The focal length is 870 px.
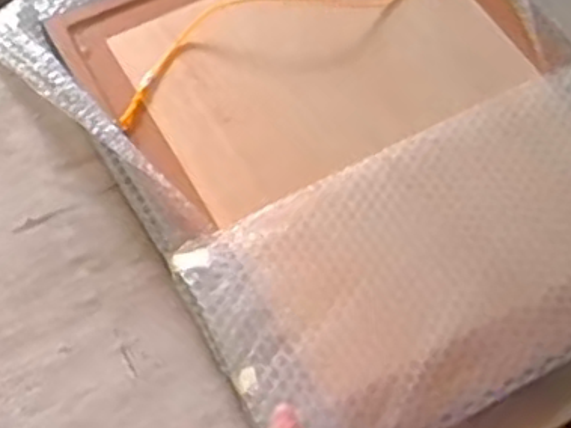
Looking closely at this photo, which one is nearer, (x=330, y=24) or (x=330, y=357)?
(x=330, y=357)

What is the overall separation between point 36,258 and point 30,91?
0.178m

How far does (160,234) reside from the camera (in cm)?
76.5

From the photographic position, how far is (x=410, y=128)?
2.814 feet

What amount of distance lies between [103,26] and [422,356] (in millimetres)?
435

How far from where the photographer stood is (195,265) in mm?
739

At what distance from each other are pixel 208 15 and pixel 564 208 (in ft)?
1.241

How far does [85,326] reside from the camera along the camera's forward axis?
0.745 m

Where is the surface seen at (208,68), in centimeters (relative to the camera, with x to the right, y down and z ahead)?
(-7.6, -14.3, 84.3)

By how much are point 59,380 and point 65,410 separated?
0.086ft

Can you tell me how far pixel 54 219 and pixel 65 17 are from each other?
21.5cm

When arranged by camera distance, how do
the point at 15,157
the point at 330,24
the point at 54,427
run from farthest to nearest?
the point at 330,24 > the point at 15,157 > the point at 54,427

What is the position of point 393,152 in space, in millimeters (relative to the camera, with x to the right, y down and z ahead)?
(97, -58, 828)

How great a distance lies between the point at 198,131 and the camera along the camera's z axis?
2.658 feet

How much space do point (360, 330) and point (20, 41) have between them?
0.432 meters

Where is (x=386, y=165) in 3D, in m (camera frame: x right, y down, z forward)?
(0.090, -0.046, 0.822)

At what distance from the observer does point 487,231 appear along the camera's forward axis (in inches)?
31.80

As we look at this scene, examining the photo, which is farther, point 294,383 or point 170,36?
point 170,36

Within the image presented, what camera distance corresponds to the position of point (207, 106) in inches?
32.38

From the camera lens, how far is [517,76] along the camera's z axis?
0.889 m

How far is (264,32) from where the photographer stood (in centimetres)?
87.4

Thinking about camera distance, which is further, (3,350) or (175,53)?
(175,53)

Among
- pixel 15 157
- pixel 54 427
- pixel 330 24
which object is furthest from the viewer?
pixel 330 24
